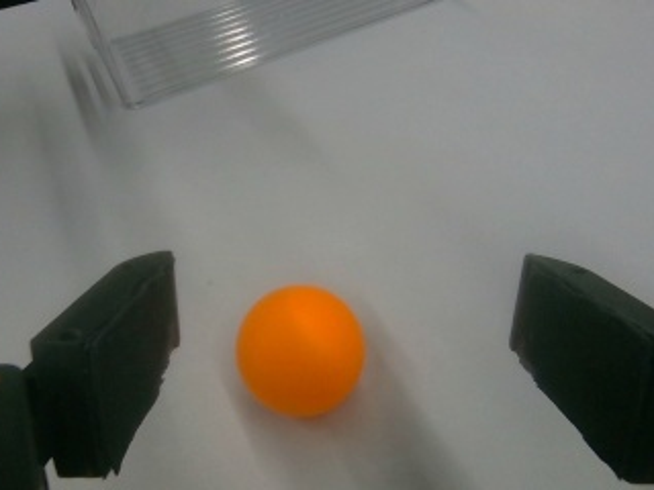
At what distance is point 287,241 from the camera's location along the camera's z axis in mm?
196

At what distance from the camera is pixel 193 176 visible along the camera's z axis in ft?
0.735

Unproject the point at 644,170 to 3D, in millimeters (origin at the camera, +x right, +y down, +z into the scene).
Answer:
(148, -35, 214)

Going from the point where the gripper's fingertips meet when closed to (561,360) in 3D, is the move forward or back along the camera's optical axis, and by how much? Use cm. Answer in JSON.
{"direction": "back", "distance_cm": 2.7}

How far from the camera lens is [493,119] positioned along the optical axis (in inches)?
9.47

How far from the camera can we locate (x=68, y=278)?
0.618 ft

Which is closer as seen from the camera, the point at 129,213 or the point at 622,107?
the point at 129,213

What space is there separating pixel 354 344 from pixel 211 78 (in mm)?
212

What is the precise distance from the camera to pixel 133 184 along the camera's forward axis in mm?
223

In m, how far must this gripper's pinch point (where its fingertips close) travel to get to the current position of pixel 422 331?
0.070

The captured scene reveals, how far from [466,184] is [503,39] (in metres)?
0.135

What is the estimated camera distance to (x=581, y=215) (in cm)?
19.9

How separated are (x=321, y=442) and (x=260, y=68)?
22.7cm

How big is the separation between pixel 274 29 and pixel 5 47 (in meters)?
0.204

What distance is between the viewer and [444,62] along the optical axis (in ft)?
0.902

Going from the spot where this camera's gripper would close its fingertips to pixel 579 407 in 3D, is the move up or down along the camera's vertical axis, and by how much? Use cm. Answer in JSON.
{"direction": "down", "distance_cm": 2.3}

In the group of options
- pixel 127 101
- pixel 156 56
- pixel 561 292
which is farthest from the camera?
pixel 156 56

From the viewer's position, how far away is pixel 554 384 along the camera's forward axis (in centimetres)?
8.7

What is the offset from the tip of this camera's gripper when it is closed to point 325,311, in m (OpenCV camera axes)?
(-0.003, 0.013, 0.019)

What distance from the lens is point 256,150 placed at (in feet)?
0.768

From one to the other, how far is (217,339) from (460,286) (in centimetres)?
9.8

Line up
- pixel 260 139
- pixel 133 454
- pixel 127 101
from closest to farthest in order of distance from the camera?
pixel 133 454
pixel 260 139
pixel 127 101

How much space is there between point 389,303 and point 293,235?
5.3 centimetres

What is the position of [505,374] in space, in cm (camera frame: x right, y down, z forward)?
(6.2, 4.5, 15.8)

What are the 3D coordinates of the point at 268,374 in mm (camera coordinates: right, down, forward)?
(-17, 38, 128)

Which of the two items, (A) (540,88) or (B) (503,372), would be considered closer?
(B) (503,372)

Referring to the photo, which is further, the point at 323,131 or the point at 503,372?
the point at 323,131
